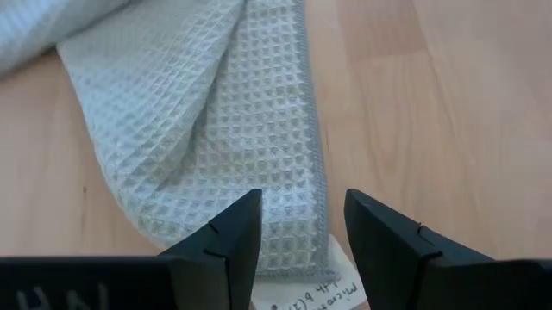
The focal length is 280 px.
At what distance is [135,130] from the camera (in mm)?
156

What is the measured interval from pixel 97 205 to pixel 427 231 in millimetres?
162

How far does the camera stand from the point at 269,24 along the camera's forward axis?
179 mm

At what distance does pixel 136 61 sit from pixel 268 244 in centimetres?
14.1

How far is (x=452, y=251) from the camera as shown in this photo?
0.061 metres

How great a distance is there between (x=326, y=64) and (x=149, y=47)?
11.4 cm

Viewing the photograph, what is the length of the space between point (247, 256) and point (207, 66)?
12.6 cm

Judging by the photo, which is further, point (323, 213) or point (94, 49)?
point (94, 49)

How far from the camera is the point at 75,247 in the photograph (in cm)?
14.8

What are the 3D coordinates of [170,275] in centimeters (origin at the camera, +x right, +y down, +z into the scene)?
(-1.5, 1.6, 3.8)

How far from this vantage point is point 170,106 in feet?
0.527

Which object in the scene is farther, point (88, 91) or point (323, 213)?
point (88, 91)

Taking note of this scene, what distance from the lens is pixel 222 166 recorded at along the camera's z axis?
0.153m

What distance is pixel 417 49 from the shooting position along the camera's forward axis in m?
0.165

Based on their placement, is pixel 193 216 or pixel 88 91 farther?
pixel 88 91

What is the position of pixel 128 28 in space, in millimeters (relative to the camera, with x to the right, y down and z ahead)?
(-101, -88, 187)

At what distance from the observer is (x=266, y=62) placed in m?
0.171

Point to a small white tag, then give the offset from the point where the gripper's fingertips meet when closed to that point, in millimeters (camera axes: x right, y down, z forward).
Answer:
[307, 288], offset (4, 43, 22)
